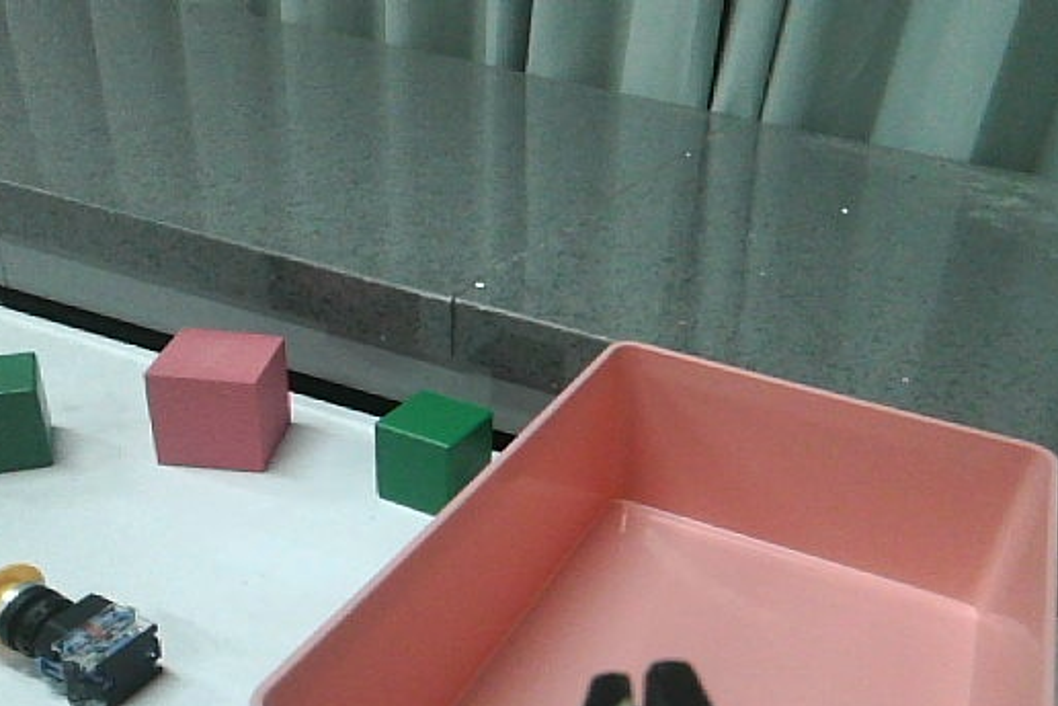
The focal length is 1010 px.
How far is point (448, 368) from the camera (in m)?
0.62
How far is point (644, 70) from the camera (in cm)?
115.2
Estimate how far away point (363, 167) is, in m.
0.79
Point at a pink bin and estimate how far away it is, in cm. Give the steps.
Location: (357, 680)
Endpoints: (317, 634), (1053, 678)
Size in the image = √((1053 - 317)² + (678 - 634)²) = 737 px
Physical size ≈ 25.8 cm
Depth = focal length × physical size / size in the image = 1010 × 25.8 / 737 = 35.4 cm
